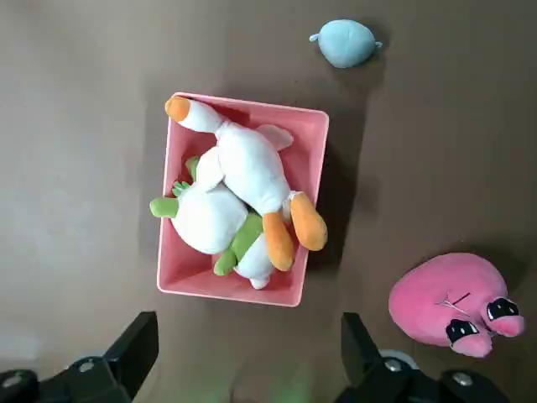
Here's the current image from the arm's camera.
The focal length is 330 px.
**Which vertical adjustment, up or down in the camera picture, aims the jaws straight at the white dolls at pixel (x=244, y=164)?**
up

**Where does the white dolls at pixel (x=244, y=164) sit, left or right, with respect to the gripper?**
left

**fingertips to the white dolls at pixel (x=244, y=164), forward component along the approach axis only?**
343 mm

